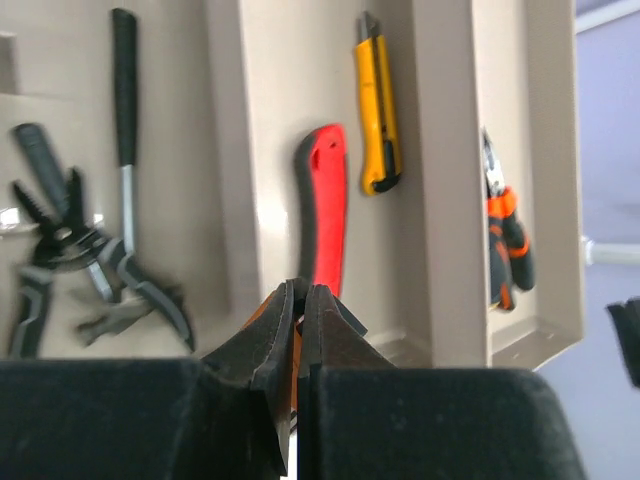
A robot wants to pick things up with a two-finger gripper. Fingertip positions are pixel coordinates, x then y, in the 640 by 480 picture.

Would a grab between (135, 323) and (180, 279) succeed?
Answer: Yes

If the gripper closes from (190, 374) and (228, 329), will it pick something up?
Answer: No

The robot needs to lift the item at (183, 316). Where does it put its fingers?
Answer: [[131, 315], [177, 280]]

